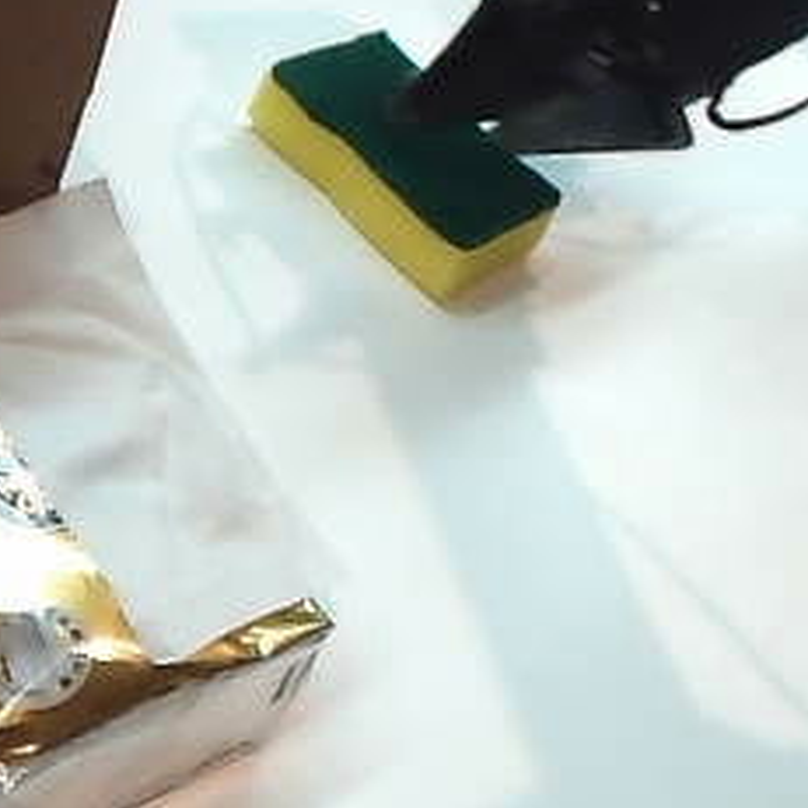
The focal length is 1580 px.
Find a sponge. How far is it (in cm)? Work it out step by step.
Pixel: (438, 201)
Opposite edges: (290, 60), (510, 260)
Size in pixels = √((510 - 290)² + (260 - 60)²) = 297 px
True size ≈ 11.1 cm
Depth = focal length × true size / size in pixels = 1580 × 11.1 / 297 = 59.1 cm
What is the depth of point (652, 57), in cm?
57.2
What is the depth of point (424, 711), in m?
0.466
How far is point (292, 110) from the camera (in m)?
0.586
